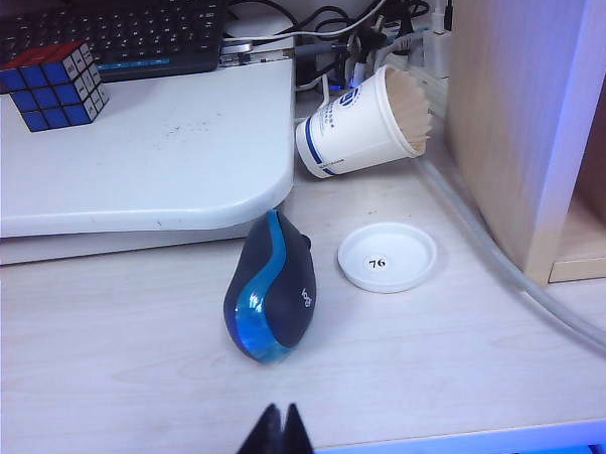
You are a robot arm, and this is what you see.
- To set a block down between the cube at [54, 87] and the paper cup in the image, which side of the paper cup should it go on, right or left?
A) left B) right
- A) left
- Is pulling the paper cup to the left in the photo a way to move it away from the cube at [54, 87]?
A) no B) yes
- A) no
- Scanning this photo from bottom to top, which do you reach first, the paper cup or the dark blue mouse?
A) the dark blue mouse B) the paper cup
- A) the dark blue mouse
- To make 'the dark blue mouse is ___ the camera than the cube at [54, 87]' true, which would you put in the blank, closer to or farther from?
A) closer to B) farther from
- A) closer to
